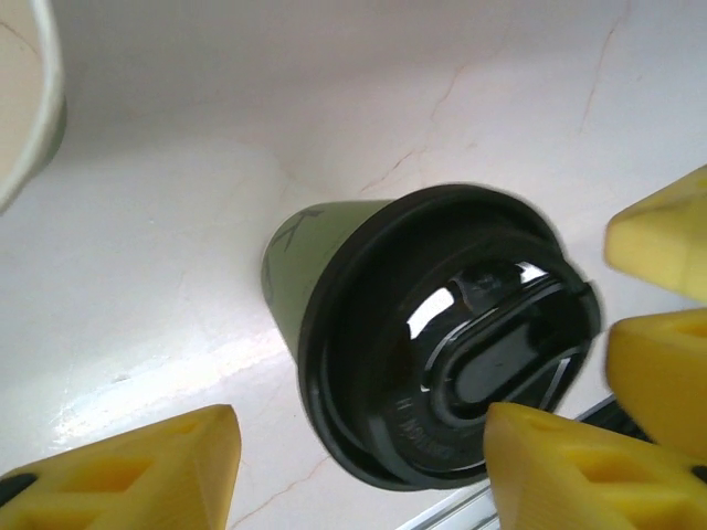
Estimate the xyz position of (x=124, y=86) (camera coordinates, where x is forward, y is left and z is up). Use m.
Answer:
(0.167, 0.089, 0.069)

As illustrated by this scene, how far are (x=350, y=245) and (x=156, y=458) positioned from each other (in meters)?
0.059

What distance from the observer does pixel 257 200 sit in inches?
7.81

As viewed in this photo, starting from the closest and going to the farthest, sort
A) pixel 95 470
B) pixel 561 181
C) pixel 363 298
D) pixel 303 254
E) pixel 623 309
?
pixel 95 470, pixel 363 298, pixel 303 254, pixel 561 181, pixel 623 309

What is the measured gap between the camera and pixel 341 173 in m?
0.213

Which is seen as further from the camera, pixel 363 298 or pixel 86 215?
pixel 86 215

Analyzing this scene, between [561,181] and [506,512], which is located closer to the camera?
[506,512]

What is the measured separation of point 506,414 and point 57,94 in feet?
0.568

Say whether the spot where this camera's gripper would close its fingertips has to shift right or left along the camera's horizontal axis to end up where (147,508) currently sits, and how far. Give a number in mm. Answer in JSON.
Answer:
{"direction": "left", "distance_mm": 29}

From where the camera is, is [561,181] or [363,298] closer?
[363,298]

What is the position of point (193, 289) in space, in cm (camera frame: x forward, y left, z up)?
(19.4, 7.2, -1.1)

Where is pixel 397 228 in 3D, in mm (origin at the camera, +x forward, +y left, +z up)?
(106, -10, 9)

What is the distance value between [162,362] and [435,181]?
16.4 centimetres

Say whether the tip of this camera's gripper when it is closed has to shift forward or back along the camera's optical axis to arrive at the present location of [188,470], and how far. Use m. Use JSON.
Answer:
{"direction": "back", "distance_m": 0.024}

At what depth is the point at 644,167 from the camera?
1.020 feet

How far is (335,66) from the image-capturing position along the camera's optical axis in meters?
0.201

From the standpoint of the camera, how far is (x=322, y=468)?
24.4cm

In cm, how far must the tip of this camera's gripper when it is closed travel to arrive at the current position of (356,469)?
2.8

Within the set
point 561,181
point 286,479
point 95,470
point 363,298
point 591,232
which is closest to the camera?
point 95,470

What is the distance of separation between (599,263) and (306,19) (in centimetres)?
25.5

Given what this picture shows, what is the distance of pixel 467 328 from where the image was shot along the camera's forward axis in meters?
0.104

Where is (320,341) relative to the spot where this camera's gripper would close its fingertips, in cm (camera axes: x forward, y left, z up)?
(1.1, 1.0, 1.6)

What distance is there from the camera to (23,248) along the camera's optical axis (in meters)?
0.164

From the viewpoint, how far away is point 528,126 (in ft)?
0.844

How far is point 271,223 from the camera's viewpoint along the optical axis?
0.668 feet

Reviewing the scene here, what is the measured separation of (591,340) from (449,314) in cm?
4.6

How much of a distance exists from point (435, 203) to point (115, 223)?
13.5 cm
